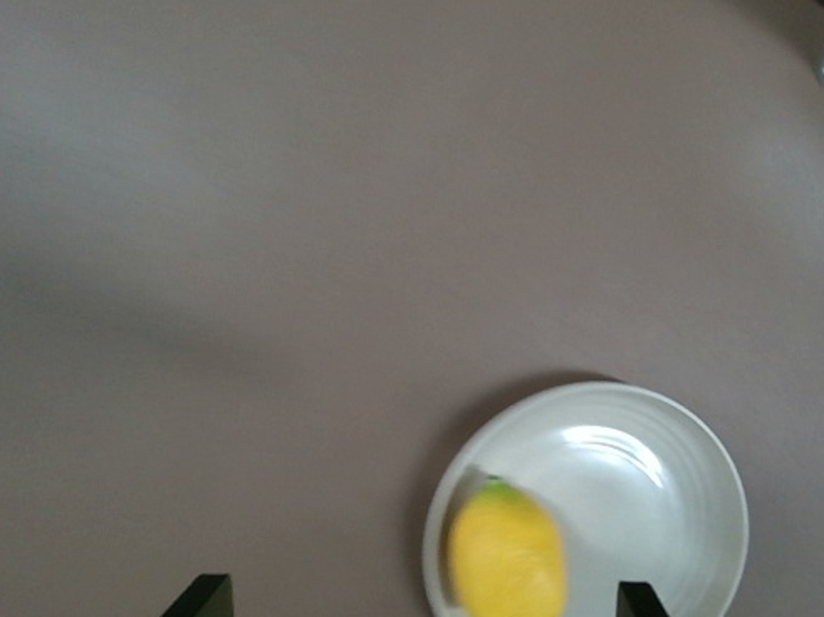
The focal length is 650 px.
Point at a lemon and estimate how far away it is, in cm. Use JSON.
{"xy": [505, 564], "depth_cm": 34.3}
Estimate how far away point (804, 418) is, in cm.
42.4
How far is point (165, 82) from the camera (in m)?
0.341
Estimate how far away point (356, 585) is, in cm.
39.0
